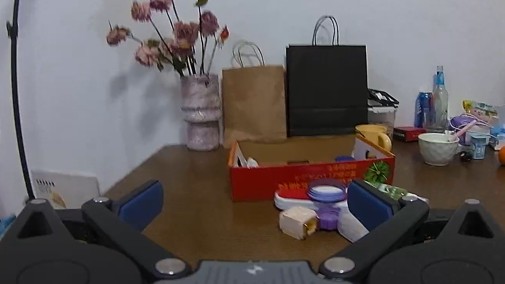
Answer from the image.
In reality, the beige charger cube is 60 millimetres wide.
Of the open red cardboard box and the purple lid, the lower depth value goes to the purple lid.
